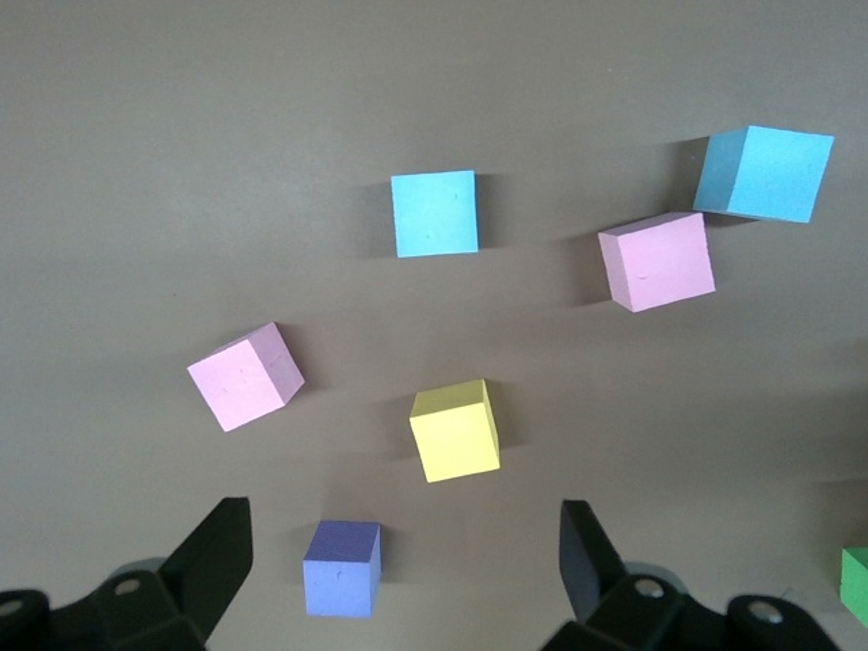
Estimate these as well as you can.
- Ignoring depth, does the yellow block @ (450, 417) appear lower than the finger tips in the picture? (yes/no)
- No.
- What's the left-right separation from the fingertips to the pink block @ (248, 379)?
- Approximately 14.5 cm left.
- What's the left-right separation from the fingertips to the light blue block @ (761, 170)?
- Approximately 23.7 cm right.
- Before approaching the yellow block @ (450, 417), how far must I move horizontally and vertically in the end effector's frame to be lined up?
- It's 2.0 cm right and 2.9 cm down in the gripper's frame.
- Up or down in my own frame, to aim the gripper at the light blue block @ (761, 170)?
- Shift up.
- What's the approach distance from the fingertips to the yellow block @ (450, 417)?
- 25.8 cm more.
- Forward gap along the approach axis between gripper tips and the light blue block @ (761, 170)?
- 21.8 cm from the fingertips.
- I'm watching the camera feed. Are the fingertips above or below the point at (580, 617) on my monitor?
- The fingertips appear above the point at (580, 617) in the frame.
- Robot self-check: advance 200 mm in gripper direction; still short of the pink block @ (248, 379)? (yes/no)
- yes
